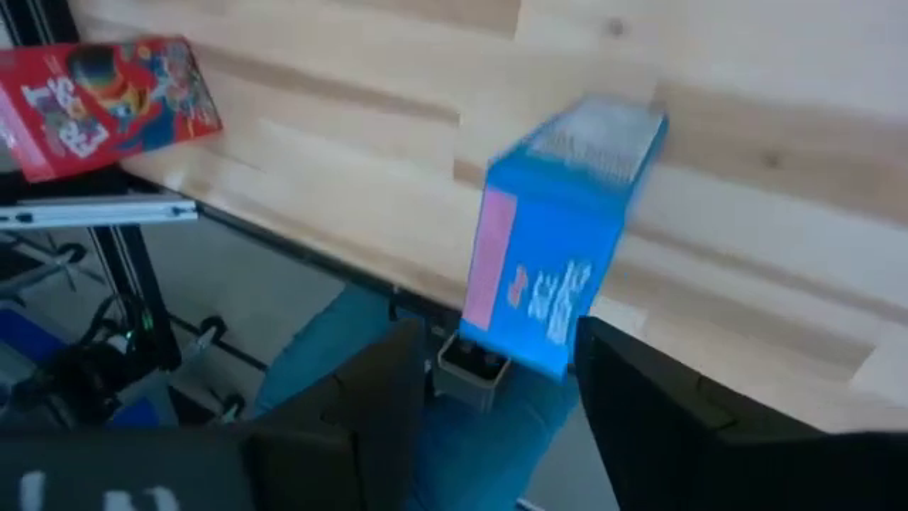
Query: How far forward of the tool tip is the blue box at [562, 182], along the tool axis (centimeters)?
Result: Something like 3.6 centimetres.
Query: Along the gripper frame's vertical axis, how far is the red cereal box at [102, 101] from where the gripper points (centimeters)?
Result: Go 4.8 centimetres up.
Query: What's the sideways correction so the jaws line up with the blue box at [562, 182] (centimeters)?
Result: Roughly 2.0 centimetres to the right.
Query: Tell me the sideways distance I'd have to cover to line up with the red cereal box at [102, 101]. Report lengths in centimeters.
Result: Best guess: 24.2 centimetres to the left.
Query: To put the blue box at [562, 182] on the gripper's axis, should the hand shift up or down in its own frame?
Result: It's up in the gripper's frame.
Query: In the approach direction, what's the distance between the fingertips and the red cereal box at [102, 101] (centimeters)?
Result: Looks like 21.6 centimetres.
